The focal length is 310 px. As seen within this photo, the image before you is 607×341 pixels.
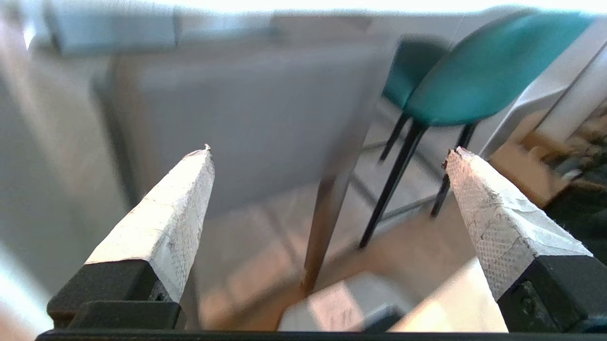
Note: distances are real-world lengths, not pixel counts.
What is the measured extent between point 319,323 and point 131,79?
1.975 ft

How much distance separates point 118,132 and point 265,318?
750 mm

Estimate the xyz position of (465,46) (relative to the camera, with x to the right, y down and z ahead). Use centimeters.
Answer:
(33.1, -26.4, 62.3)

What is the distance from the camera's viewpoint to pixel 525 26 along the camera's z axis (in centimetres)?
57.3

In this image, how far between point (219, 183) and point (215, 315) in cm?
62.9

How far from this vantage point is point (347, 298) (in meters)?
0.712

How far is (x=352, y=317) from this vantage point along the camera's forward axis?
682 mm

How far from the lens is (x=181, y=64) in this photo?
276mm

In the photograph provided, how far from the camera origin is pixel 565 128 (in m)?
1.467

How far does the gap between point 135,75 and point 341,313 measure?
627 millimetres

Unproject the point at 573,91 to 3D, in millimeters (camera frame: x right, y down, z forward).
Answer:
(1254, -388, 1408)

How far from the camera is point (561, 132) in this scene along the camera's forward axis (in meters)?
1.485

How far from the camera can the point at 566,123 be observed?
1.459 meters

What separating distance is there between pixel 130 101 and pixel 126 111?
13 mm

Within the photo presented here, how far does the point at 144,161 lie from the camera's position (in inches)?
12.43

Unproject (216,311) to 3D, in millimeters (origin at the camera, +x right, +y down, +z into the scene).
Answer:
(-255, 394, 872)

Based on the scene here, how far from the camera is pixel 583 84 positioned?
1374 mm
